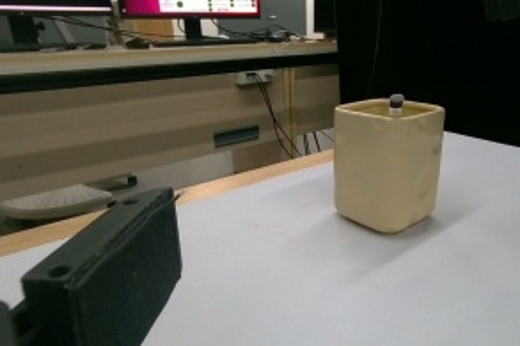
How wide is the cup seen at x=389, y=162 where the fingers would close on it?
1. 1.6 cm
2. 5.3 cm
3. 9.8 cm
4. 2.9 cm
3. 9.8 cm
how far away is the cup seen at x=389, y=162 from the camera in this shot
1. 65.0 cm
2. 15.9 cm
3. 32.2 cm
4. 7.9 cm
3. 32.2 cm
